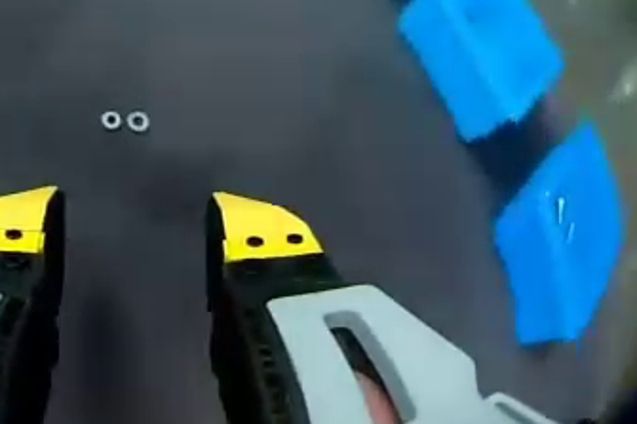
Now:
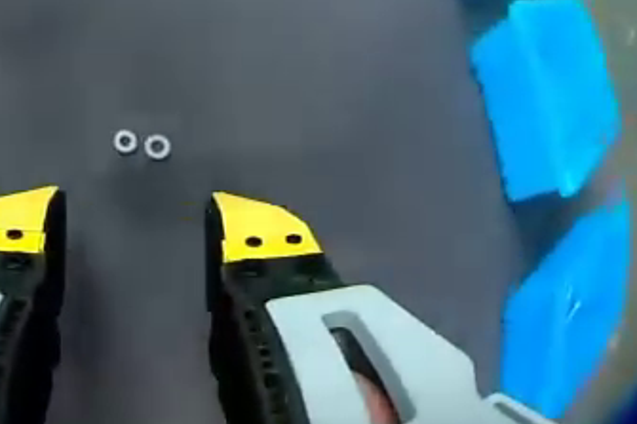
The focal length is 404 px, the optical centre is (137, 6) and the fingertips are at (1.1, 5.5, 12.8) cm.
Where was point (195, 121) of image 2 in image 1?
[169, 118]
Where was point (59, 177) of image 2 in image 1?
[56, 179]
